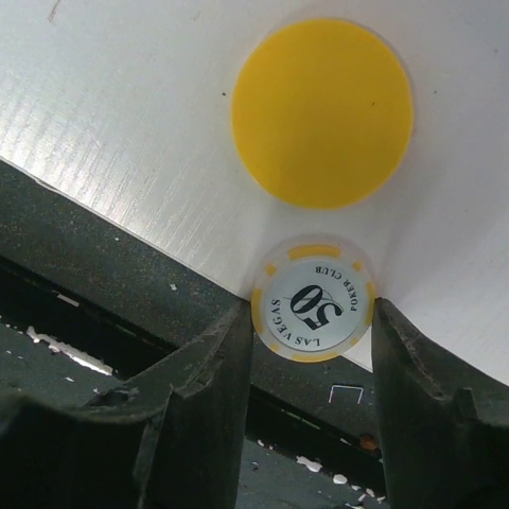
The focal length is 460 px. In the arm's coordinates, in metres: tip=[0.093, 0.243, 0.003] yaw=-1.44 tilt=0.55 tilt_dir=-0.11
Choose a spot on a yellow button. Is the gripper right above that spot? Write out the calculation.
Yellow button: at (321, 94)
Where the gripper would land: (312, 306)
Offset right in the image ≈ 0.002 m
Offset up in the image ≈ 0.065 m
Image right, in the arm's axes = (cos(yaw), sin(yaw)) = (cos(-1.44), sin(-1.44)) = (0.130, -0.991)
Image up, in the arm's axes = (-sin(yaw), cos(yaw)) = (0.991, 0.130)
Move = offset right × image right + offset up × image up = 0.002 × (0.130, -0.991) + 0.065 × (0.991, 0.130) = (0.065, 0.006) m
Goal = tip + move = (0.093, 0.243) + (0.065, 0.006) = (0.158, 0.249) m
Distance to move = √(0.065² + 0.006²) = 0.065 m
Lined up (within 0.02 m)? 0.065 ≥ 0.02, so no
